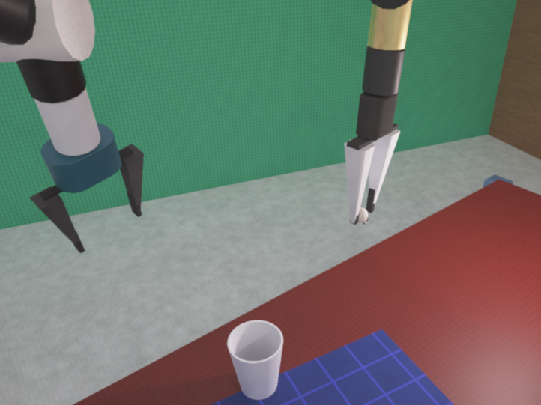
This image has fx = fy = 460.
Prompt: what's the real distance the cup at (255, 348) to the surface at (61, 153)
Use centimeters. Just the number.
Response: 42.7

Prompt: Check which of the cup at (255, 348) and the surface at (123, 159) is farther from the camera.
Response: cup at (255, 348)

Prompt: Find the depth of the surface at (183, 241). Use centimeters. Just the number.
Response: 272.3

